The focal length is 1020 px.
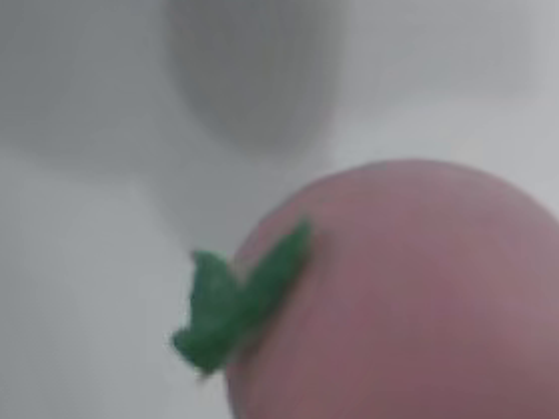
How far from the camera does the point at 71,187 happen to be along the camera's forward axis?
23.3cm

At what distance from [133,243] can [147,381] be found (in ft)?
0.105

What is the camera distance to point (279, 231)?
226mm

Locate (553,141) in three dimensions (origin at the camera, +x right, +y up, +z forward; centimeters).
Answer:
(5.7, 1.4, 21.1)

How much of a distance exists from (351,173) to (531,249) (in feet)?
0.138

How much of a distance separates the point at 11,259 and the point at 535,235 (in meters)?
0.116

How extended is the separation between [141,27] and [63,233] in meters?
0.049

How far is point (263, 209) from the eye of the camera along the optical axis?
0.225 m

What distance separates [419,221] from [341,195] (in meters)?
0.018

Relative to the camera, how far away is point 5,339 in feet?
0.792

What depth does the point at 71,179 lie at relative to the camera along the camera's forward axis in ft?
0.762

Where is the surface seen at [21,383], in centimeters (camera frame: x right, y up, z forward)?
(-5.8, -4.0, 24.3)

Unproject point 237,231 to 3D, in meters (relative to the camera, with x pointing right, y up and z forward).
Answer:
(-0.009, -0.005, 0.227)

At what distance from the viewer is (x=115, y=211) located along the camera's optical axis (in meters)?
0.232

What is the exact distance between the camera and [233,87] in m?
0.222

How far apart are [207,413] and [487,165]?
0.085 meters

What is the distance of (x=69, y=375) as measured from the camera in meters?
0.240

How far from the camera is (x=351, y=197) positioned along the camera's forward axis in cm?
21.9
